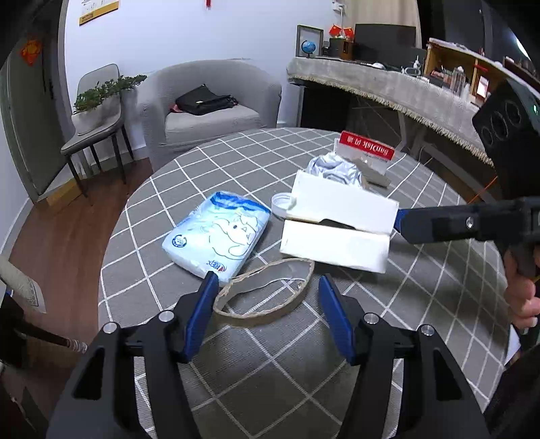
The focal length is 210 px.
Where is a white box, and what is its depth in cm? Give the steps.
Location: (338, 233)
Opposite edges: (332, 264), (337, 227)
Apparent size = √((337 − 332)² + (264 − 227)²) = 37 px
Real size ≈ 2.4 cm
Depth = focal length × real size / apparent size = 210 × 2.4 / 37 = 13.6 cm
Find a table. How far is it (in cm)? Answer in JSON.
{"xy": [304, 371], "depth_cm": 9.5}
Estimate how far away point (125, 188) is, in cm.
106.6
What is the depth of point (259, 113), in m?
0.96
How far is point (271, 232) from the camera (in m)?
0.17
